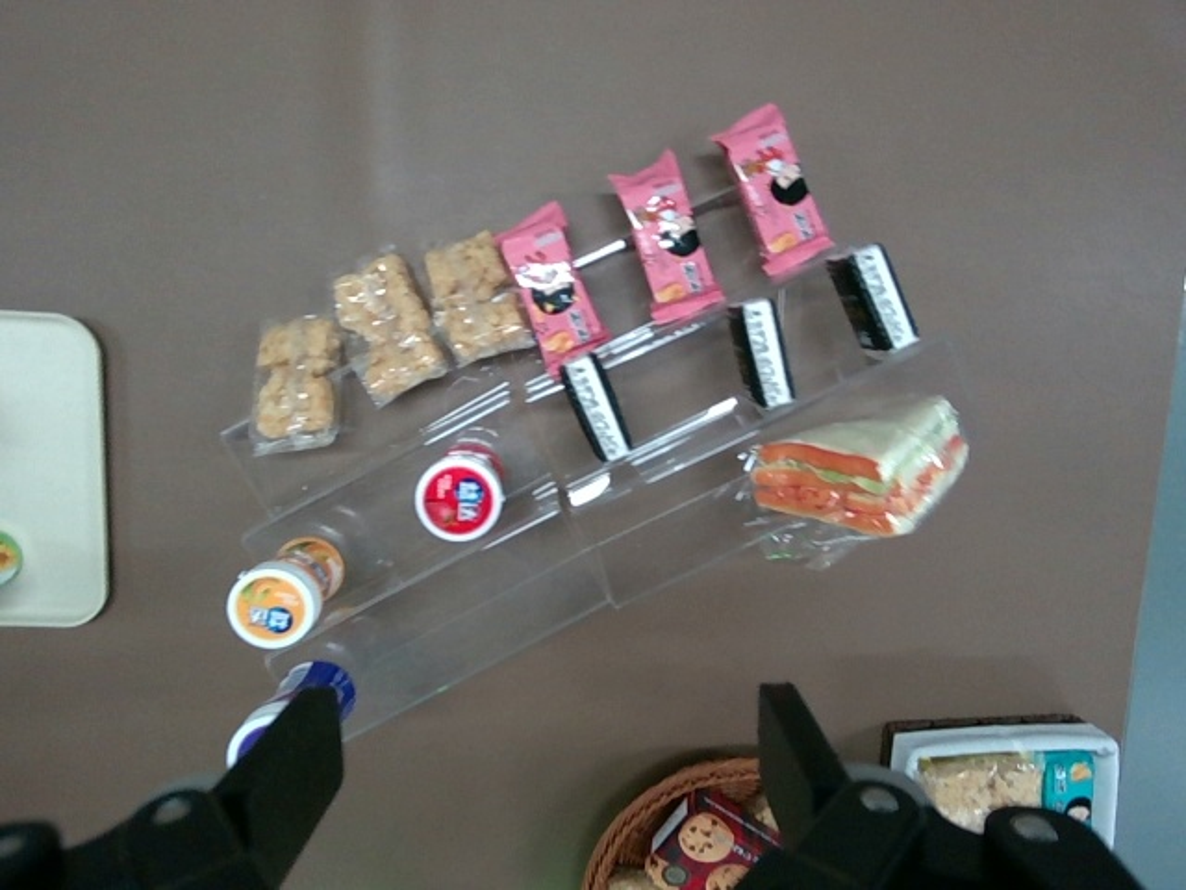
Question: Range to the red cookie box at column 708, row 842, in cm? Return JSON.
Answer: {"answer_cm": 59.4}

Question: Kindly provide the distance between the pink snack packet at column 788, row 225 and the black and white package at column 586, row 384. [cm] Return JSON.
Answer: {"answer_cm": 21.6}

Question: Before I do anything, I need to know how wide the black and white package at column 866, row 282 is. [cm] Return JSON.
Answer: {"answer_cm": 3.9}

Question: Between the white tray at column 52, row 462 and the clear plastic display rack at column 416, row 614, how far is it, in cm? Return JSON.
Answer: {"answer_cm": 33.0}

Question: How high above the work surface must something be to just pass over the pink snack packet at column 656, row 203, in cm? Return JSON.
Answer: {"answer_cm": 6.9}

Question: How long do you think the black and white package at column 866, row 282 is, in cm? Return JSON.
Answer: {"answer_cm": 7.5}

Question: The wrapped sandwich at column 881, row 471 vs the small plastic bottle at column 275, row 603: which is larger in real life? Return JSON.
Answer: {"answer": "wrapped sandwich"}

